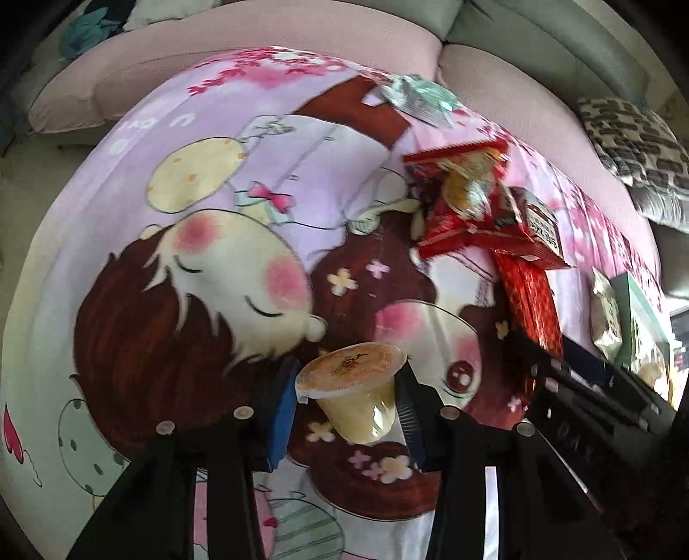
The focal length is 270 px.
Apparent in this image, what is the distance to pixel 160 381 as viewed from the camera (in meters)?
0.10

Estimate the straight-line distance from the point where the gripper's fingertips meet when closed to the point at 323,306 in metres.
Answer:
0.03

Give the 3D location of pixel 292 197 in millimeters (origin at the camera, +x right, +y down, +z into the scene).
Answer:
(-28, -54, 137)

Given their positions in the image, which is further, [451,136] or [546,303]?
[451,136]

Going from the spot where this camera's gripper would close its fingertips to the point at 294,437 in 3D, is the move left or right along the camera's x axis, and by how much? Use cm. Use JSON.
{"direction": "left", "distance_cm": 2.3}

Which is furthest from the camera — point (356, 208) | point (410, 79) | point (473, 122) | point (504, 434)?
point (473, 122)

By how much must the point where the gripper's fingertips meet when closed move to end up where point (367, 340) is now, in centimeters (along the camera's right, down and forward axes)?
(1.3, -1.2, 0.2)

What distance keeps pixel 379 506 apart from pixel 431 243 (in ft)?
0.49

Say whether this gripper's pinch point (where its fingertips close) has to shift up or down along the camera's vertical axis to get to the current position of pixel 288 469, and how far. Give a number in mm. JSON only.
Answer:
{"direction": "down", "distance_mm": 49}

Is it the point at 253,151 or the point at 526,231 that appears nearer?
the point at 526,231

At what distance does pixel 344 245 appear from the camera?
14.0cm

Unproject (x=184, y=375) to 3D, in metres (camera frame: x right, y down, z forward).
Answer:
(-0.076, 0.038, 0.106)

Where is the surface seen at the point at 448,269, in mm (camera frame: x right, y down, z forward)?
(64, -16, 151)

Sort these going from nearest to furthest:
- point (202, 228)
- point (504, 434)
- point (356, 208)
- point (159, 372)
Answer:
point (504, 434) < point (159, 372) < point (202, 228) < point (356, 208)

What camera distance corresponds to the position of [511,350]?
14.4 centimetres

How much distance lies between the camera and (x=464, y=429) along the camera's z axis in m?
0.07

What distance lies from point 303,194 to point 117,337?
129 mm

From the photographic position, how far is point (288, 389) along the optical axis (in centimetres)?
9.2

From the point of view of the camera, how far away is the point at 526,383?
0.14 m

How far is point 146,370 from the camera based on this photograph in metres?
0.10

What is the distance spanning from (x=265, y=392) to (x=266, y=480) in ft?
0.19

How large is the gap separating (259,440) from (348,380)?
4.3 centimetres

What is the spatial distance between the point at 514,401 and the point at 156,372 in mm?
206

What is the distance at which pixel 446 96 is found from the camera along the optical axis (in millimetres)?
182

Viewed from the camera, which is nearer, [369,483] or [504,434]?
[504,434]

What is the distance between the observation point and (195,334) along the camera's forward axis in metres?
0.11
